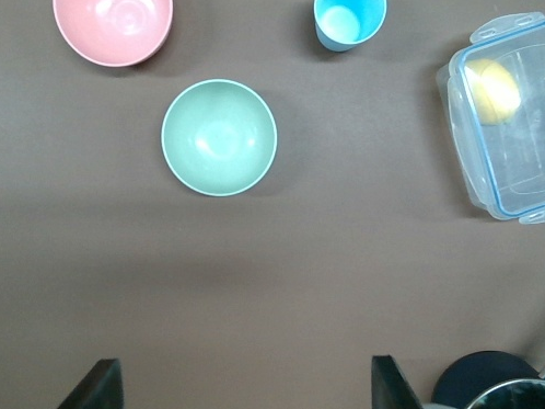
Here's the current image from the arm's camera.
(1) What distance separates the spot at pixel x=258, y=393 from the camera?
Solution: Approximately 58.4 cm.
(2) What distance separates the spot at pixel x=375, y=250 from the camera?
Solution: Approximately 56.0 cm.
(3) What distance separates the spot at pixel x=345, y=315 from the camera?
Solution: Approximately 57.0 cm.
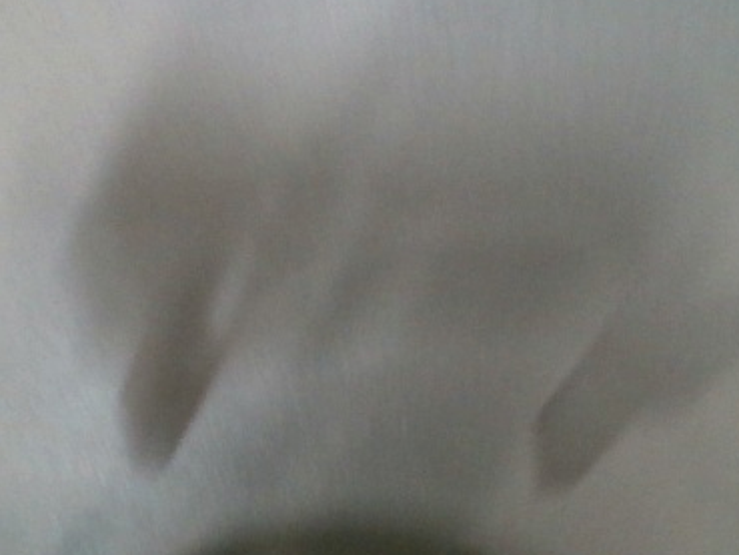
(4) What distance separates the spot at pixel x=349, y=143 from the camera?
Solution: Approximately 14.4 cm.
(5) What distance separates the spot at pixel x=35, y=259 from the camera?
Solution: Approximately 15.1 cm.
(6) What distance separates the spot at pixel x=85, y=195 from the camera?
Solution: Approximately 14.8 cm.
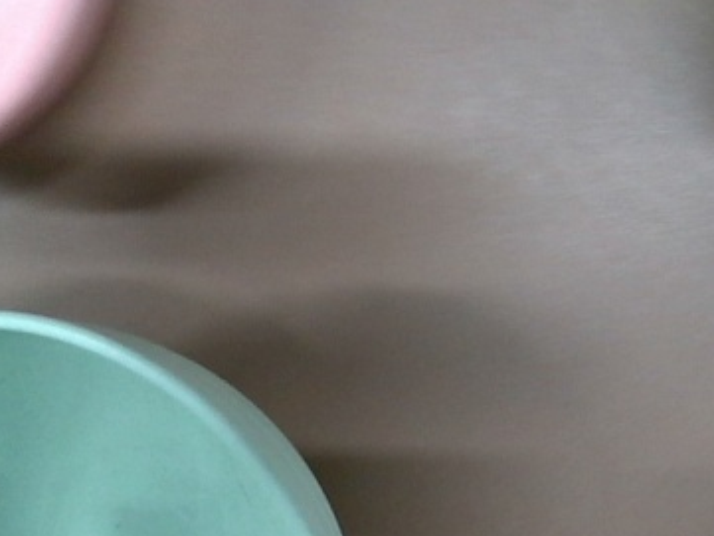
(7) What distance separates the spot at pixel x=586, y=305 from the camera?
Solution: Approximately 21.1 cm.
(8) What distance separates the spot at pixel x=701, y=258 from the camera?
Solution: Approximately 20.7 cm.
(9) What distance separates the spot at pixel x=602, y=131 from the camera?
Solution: Approximately 20.6 cm.
